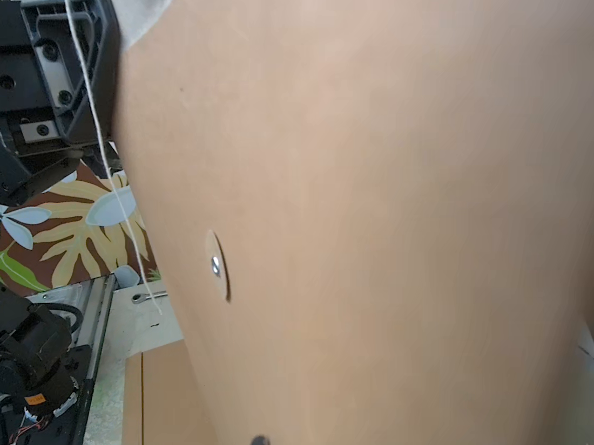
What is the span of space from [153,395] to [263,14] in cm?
57.7

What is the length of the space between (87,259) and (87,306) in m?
0.104

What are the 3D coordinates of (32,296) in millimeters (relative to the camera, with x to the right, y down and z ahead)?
(-565, 148, 740)

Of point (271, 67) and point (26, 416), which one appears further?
point (26, 416)

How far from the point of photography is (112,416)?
49.5 cm

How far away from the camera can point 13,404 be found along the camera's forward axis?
50.1 centimetres

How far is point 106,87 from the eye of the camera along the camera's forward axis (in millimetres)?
180

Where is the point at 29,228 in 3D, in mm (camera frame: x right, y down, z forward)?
(-524, 13, 687)

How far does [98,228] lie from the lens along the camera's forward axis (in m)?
0.733

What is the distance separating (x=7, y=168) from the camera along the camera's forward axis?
0.265 meters

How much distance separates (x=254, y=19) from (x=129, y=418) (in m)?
0.567

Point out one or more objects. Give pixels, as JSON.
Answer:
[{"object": "round button", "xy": [217, 263]}, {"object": "string", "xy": [103, 152]}]

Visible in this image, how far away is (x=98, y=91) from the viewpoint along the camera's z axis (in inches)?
7.14

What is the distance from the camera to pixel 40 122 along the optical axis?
19.7 centimetres

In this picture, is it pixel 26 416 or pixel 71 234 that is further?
pixel 71 234

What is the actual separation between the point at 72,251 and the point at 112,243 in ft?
0.260

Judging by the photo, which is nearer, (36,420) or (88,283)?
(36,420)

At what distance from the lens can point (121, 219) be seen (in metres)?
0.741
